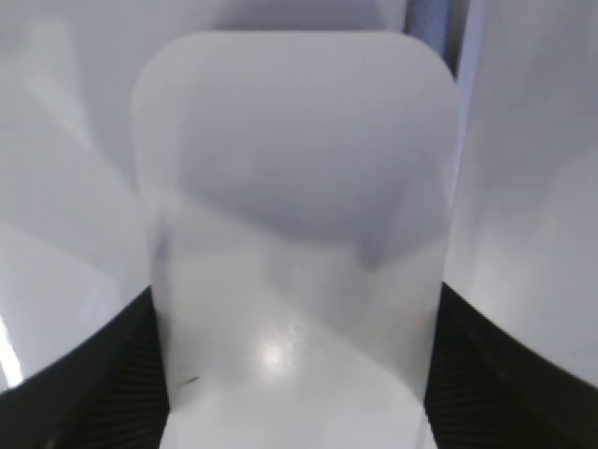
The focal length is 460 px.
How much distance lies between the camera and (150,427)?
9.3cm

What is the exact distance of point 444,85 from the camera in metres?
0.083

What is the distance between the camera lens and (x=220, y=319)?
0.096 m

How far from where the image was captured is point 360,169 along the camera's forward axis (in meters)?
0.087

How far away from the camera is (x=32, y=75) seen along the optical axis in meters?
0.106

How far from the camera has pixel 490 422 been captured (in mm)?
76

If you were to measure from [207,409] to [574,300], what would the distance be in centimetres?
13.2

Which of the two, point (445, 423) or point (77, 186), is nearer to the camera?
point (445, 423)

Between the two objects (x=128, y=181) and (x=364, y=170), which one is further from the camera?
(x=128, y=181)

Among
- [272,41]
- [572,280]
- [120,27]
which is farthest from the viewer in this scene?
[572,280]

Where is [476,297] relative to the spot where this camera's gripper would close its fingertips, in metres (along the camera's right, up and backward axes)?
(0.061, -0.006, -0.037)

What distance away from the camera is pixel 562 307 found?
164 mm

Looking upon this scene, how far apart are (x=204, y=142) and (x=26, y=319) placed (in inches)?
3.63

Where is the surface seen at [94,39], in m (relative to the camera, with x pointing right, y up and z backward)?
(-0.046, 0.037, -0.103)

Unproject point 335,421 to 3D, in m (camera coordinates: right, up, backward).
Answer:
(0.008, -0.049, -0.105)

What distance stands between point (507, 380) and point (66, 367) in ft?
0.237

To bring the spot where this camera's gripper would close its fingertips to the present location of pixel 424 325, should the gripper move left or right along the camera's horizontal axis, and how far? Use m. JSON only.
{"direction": "right", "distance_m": 0.028}

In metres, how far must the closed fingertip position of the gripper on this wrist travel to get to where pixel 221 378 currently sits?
0.028

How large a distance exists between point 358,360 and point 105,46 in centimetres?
9.0

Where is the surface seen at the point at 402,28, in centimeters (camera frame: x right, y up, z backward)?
(2.4, 4.2, -10.8)

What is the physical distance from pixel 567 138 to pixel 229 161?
0.101 m

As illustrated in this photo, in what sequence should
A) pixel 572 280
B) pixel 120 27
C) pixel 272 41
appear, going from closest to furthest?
pixel 272 41 < pixel 120 27 < pixel 572 280

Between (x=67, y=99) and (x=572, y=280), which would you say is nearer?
(x=67, y=99)

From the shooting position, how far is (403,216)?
0.297 feet

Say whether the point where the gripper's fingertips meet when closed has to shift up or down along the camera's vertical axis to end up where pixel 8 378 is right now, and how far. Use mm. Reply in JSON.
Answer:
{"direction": "down", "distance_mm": 28}

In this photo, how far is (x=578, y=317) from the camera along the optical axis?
0.548 ft

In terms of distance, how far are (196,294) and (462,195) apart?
0.086 metres
